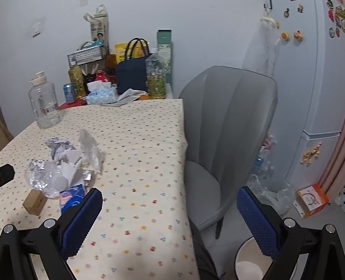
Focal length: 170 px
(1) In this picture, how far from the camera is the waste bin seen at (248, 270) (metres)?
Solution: Roughly 0.508 metres
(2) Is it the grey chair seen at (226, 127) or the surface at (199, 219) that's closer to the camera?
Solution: The surface at (199, 219)
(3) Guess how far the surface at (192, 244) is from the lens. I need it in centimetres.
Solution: Roughly 23.4 centimetres
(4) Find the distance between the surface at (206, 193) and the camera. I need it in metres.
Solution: Roughly 0.647 metres
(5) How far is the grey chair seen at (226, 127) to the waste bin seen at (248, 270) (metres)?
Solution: Roughly 0.635 metres
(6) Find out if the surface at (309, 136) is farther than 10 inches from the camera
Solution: Yes
